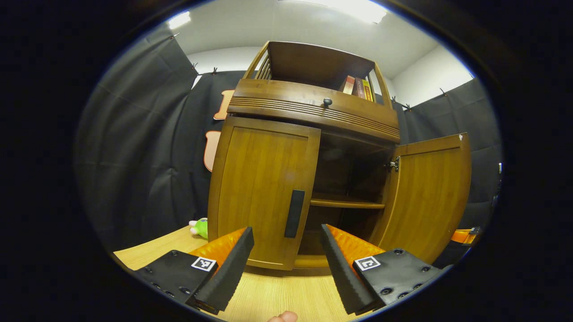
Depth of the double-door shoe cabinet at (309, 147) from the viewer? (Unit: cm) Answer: 39.1
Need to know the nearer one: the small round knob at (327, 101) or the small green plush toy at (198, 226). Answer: small round knob
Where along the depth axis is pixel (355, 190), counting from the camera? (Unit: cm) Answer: 64.9
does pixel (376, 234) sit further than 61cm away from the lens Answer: no
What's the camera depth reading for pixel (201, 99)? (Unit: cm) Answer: 93.8
